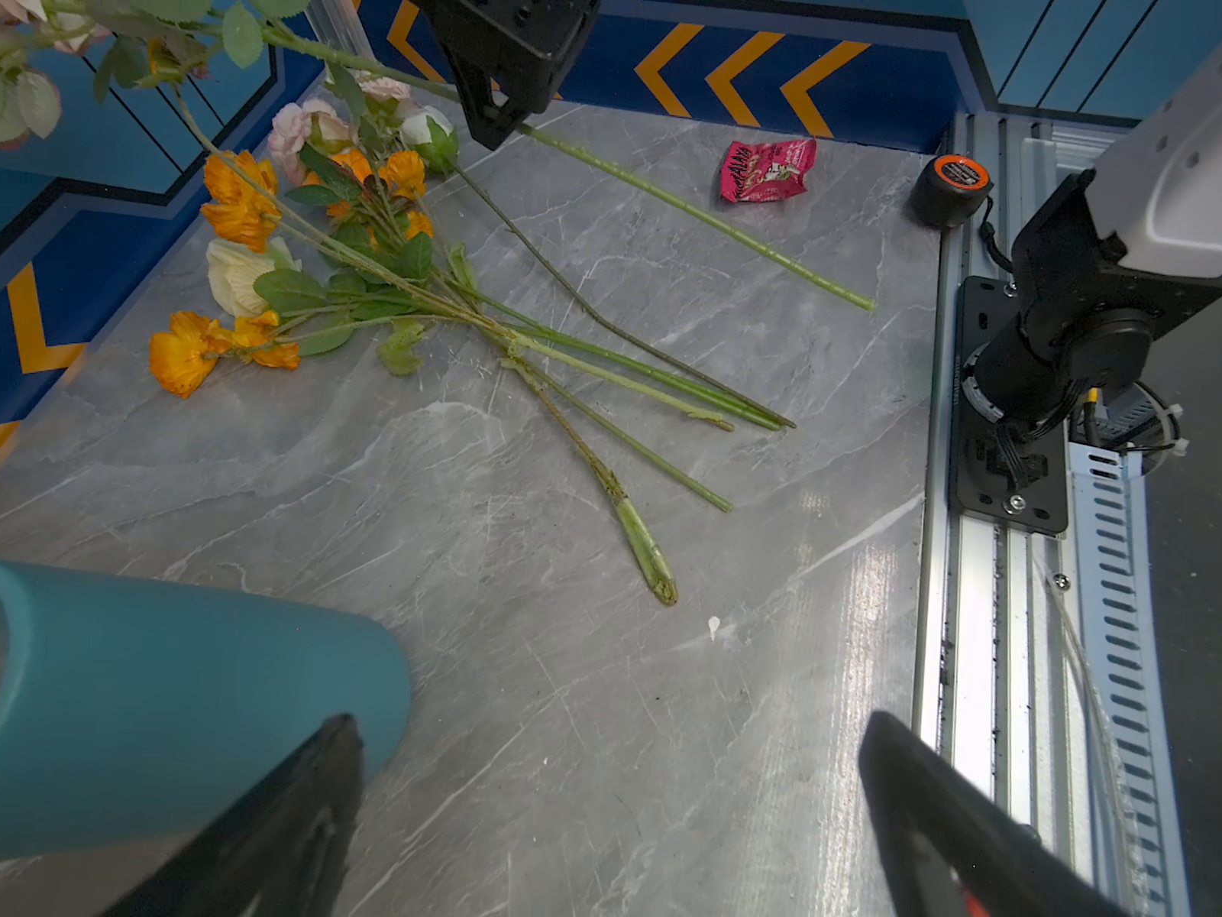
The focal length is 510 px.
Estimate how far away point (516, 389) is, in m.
0.419
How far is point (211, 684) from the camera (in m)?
0.183
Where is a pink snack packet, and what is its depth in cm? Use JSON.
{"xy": [765, 170], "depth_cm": 47.8}
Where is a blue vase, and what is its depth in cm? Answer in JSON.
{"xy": [165, 685], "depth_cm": 16.7}
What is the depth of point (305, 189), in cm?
45.4
